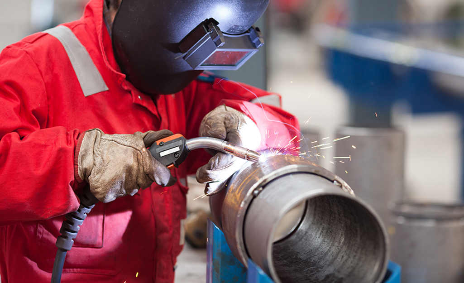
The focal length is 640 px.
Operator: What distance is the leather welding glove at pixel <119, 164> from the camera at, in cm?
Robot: 121.6 centimetres
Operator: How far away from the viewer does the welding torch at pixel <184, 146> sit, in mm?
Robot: 1245 millimetres
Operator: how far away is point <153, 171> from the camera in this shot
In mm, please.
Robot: 1233 millimetres
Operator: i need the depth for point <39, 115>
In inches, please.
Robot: 50.6 inches
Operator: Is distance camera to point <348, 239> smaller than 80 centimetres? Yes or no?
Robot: no
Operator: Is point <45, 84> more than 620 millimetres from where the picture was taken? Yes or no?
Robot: yes
